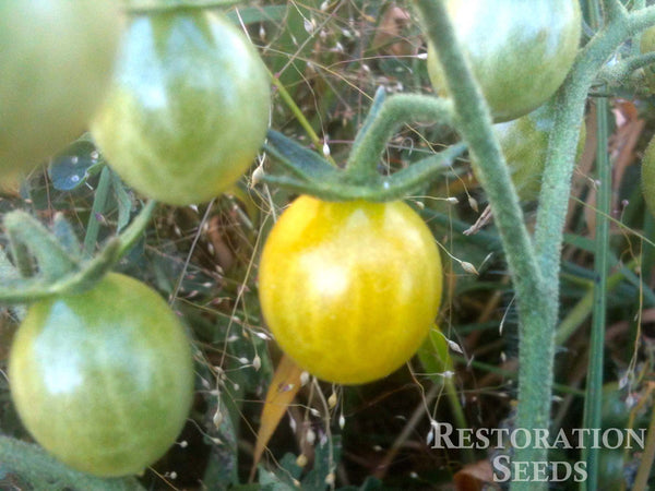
the yellow tomato @ x=350, y=286 camera distance ... 0.152 m
the yellow tomato @ x=350, y=286 grip opening ... 0.023 m
the green tomato @ x=103, y=375 span across ... 0.023 m
